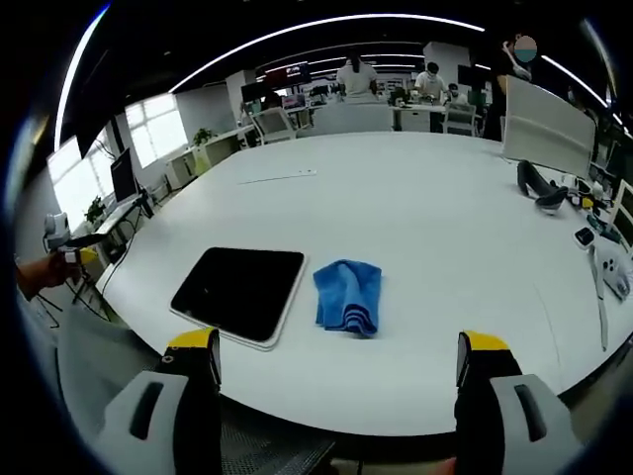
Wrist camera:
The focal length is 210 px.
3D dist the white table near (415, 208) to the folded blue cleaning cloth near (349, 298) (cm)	25.5
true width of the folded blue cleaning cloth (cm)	7.6
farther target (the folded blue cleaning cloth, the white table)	white table
